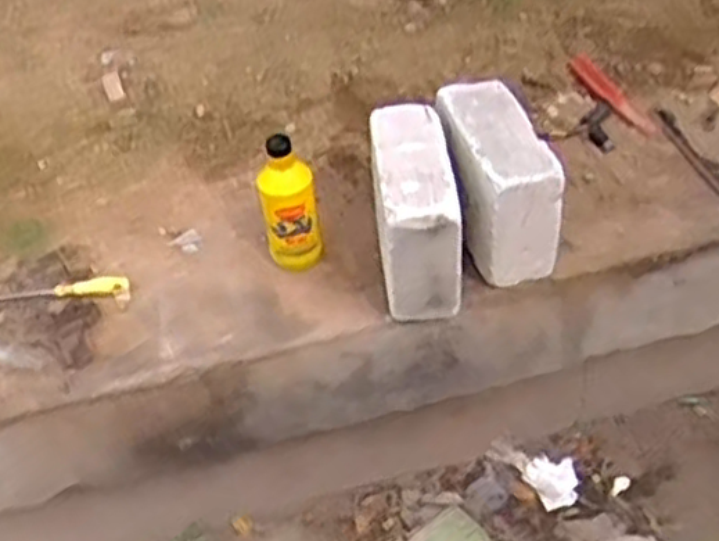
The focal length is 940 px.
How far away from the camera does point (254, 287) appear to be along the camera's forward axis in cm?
136.0

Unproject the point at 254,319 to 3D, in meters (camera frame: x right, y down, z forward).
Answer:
(-0.150, 0.070, 1.337)

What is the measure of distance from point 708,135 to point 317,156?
23.84 inches

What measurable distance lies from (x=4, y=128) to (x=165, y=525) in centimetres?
71.2

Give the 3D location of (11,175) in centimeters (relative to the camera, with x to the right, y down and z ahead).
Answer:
(-55.3, -15.1, 148.2)

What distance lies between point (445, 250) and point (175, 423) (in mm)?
474

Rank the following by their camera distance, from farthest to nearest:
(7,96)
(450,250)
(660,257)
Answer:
(7,96) > (660,257) > (450,250)

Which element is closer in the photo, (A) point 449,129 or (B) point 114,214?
(A) point 449,129

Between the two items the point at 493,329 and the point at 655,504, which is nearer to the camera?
the point at 493,329

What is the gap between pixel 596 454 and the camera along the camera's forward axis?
1.648 m

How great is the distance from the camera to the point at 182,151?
1524 millimetres

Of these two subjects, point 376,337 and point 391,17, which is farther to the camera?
point 391,17

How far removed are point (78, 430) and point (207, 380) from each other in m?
0.186

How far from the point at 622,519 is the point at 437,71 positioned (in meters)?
0.802

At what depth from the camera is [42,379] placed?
49.14 inches

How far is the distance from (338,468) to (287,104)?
0.624 metres

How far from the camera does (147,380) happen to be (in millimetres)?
1266

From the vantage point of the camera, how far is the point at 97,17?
1.613 meters

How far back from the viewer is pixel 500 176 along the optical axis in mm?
1192

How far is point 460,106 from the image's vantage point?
1283 mm

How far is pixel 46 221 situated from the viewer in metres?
1.469

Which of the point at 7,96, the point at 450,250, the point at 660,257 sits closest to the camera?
the point at 450,250

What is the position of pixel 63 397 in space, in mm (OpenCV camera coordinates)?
(-396, 169, 1250)
